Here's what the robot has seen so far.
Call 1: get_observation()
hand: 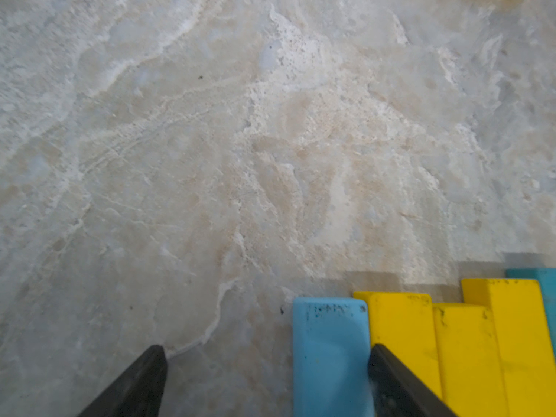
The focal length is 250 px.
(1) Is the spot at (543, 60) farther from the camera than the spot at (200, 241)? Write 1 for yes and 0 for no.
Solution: 1
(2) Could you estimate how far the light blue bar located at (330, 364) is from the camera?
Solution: 97 millimetres
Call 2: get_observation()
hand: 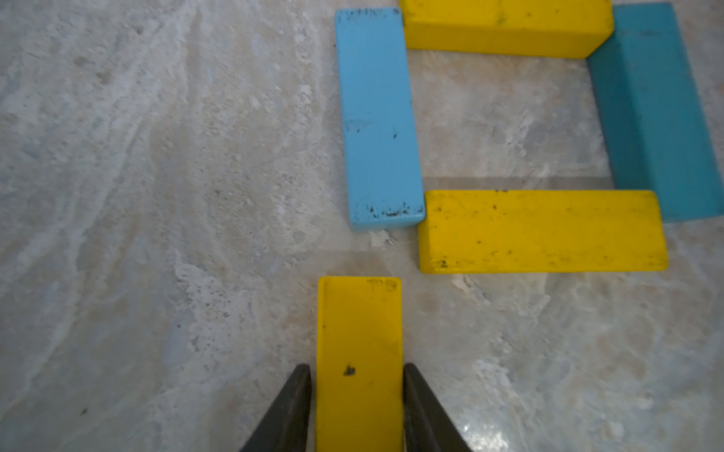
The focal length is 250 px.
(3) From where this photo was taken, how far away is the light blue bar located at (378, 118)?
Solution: 100 millimetres
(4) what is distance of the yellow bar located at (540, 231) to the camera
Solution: 95 millimetres
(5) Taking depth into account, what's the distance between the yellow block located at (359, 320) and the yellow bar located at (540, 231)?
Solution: 75 millimetres
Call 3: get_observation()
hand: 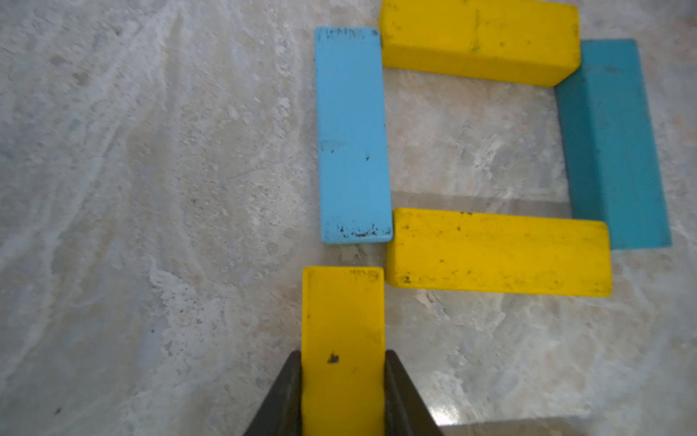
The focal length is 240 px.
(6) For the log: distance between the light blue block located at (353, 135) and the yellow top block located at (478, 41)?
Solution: 69 millimetres
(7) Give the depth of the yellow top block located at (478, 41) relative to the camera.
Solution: 107 millimetres
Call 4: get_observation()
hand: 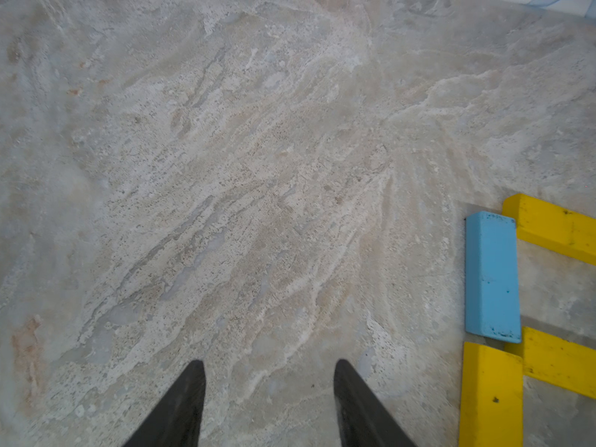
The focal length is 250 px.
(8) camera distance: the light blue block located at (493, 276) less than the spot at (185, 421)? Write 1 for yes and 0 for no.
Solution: 0
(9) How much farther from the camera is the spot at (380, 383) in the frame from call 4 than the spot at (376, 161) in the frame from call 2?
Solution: 83 millimetres
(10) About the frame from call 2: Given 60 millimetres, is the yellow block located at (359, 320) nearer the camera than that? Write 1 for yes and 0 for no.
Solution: 0
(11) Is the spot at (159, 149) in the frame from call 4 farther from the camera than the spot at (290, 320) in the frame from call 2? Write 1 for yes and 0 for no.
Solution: 1
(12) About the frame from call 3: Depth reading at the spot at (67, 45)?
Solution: 111 millimetres
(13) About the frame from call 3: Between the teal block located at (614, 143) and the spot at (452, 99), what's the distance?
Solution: 71 millimetres
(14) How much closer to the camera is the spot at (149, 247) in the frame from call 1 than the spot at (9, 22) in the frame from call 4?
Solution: 106 millimetres
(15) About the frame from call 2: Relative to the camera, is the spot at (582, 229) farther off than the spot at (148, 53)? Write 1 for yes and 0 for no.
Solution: 0
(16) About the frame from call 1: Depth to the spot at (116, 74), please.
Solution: 117 millimetres
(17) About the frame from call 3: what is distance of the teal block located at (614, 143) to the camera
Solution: 107 millimetres
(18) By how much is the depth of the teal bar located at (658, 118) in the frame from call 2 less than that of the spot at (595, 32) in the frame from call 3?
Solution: 26 millimetres
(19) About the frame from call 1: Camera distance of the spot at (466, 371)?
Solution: 106 millimetres
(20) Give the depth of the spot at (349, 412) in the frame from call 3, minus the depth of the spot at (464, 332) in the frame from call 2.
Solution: -22 millimetres
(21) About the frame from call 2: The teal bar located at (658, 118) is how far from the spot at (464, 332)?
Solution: 114 millimetres
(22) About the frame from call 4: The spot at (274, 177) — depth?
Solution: 209 millimetres
